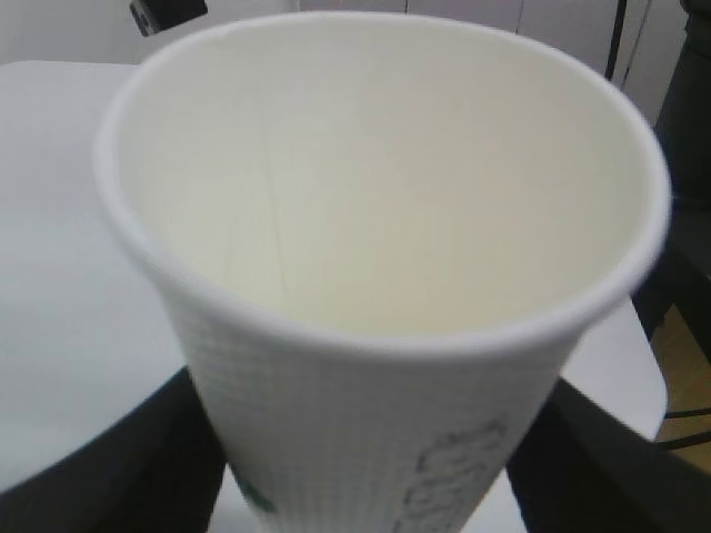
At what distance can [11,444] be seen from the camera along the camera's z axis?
0.260 m

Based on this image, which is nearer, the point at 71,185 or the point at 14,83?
the point at 71,185

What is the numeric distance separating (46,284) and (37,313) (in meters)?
0.026

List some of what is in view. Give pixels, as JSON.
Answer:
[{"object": "paper cup", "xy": [378, 222]}]

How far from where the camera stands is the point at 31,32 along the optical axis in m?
0.639

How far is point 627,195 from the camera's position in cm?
7.6

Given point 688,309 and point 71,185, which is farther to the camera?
point 71,185

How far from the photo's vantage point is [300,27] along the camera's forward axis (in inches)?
4.02

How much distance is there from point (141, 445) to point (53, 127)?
52.4 cm

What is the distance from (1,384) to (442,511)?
0.285 metres

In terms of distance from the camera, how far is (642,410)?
28.0 centimetres

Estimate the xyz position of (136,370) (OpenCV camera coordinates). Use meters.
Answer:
(-0.119, 0.066, 0.298)

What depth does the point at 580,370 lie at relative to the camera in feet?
0.986

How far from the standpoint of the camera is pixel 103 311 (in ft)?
1.089

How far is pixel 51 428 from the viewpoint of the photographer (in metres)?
0.269

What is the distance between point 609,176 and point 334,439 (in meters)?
0.054

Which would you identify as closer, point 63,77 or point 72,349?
point 72,349

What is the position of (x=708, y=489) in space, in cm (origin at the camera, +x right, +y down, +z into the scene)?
(4.4, 3.0, 6.9)
